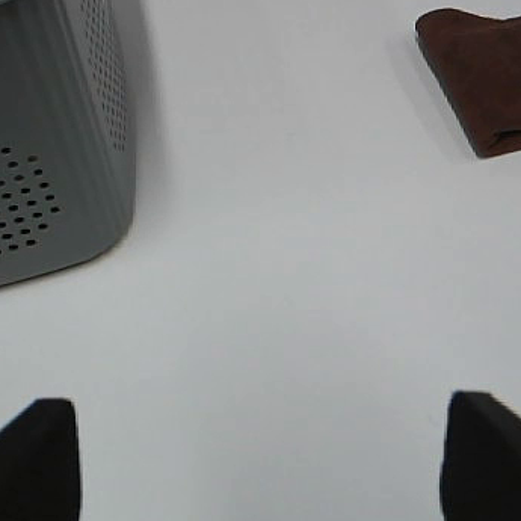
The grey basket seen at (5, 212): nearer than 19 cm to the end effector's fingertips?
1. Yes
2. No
2
